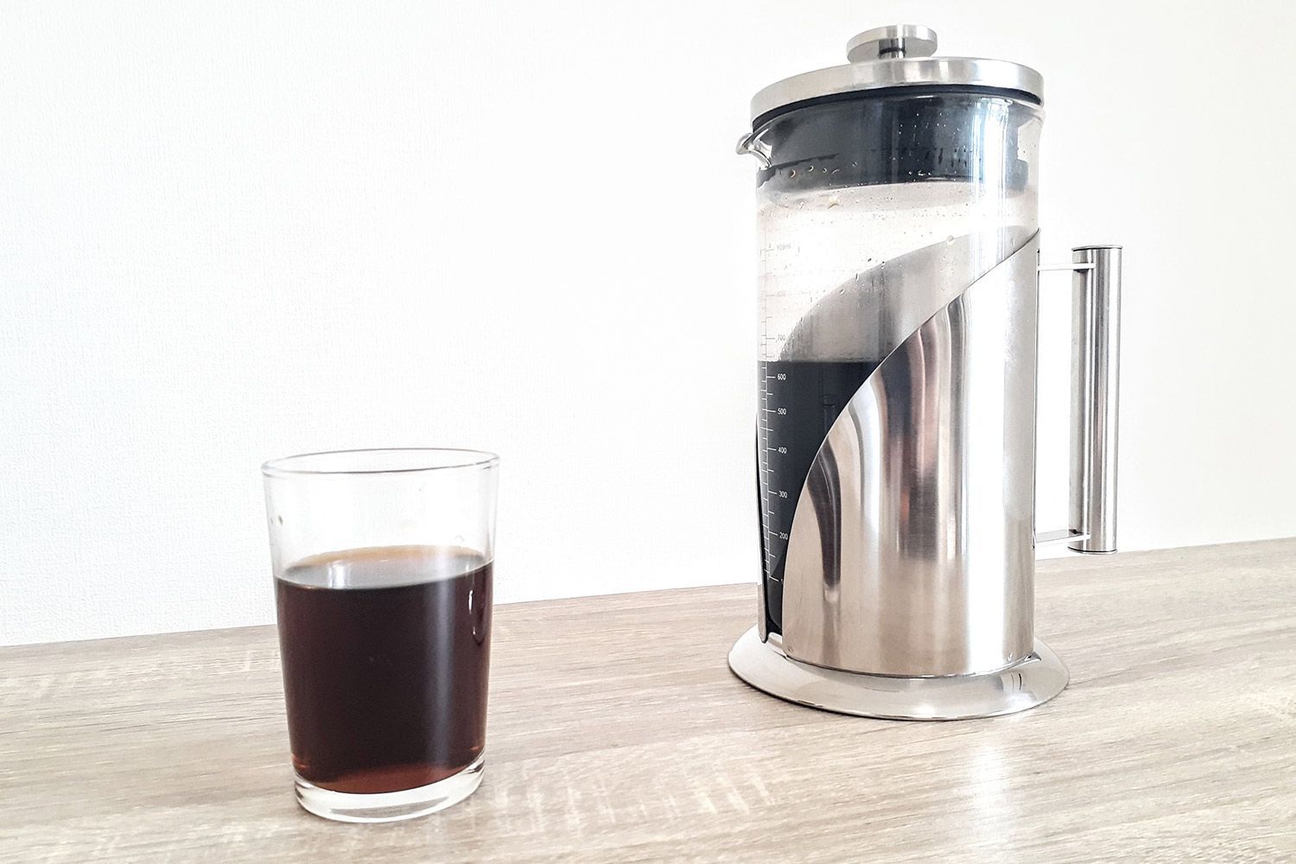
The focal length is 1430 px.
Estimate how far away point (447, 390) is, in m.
0.625
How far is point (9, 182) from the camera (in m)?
0.563
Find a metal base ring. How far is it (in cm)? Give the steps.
Position in the image: (898, 689)
Opposite edges: (735, 674), (1059, 692)
Size in the image = sqrt((1059 - 735)**2 + (692 - 674)**2) = 324 px
True size ~ 11.0 cm
Depth = focal length * true size / size in the image = 1430 * 11.0 / 324 = 48.5 cm
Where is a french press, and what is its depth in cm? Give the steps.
Position in the image: (911, 388)
Opposite edges: (911, 25), (917, 714)
Size in the image = sqrt((917 - 911)**2 + (714 - 25)**2) = 689 px
True size ~ 23.2 cm
Depth = focal length * true size / size in the image = 1430 * 23.2 / 689 = 48.2 cm
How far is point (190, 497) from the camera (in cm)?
59.7
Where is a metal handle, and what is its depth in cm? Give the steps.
Position in the image: (1093, 397)
Opposite edges: (1090, 549), (1095, 246)
Size in the image = sqrt((1095 - 1090)**2 + (549 - 246)**2) = 303 px
True size ~ 11.3 cm
Depth = focal length * true size / size in the image = 1430 * 11.3 / 303 = 53.3 cm
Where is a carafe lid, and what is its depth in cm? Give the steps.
Position in the image: (897, 72)
Opposite edges: (752, 100), (1039, 74)
Size in the image = sqrt((1039 - 752)**2 + (100 - 74)**2) = 288 px
True size ~ 9.5 cm
Depth = focal length * true size / size in the image = 1430 * 9.5 / 288 = 47.2 cm
